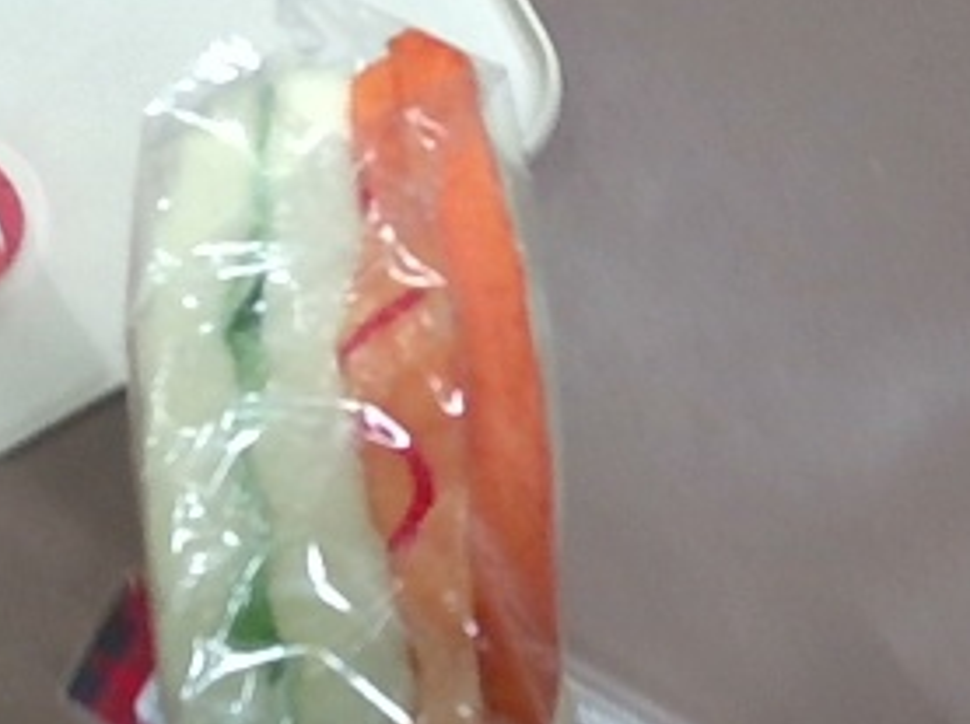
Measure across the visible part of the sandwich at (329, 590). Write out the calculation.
Physical size ~ 3.9 cm
Opposite edges: (158, 605), (555, 571)
Apparent size = sqrt((555 - 158)**2 + (605 - 571)**2) = 398 px
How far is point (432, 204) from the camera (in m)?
0.130
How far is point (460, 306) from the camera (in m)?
0.127
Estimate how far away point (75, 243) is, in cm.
47.1
